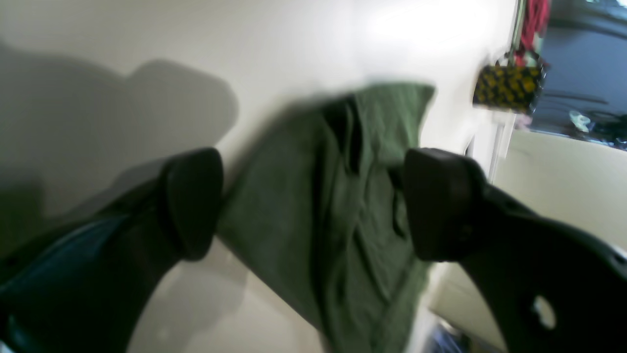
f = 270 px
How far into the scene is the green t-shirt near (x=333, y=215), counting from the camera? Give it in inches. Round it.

9 in

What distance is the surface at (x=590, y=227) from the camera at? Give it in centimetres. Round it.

74 cm

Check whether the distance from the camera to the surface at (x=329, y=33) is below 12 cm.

nope

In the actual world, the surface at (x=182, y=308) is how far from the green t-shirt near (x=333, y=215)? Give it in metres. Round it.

0.12 m

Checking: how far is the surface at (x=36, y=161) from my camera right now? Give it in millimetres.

88 mm

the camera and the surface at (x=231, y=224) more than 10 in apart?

nope

